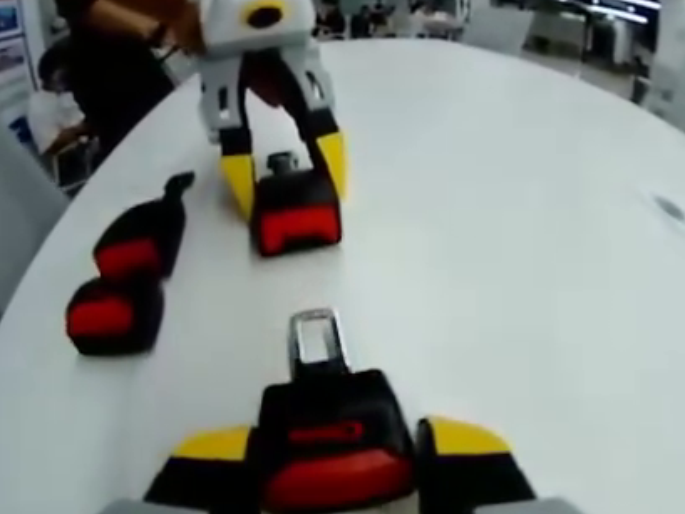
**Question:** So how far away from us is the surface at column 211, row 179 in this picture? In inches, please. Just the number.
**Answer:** 11.9

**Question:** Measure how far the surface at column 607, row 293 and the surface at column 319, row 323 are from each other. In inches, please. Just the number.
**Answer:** 6.9

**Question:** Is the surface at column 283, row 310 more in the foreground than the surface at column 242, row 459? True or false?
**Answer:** false

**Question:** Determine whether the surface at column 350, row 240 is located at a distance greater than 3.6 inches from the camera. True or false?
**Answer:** true

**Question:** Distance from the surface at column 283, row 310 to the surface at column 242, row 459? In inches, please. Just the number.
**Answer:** 4.0

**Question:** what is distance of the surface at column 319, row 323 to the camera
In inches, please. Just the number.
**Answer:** 6.4

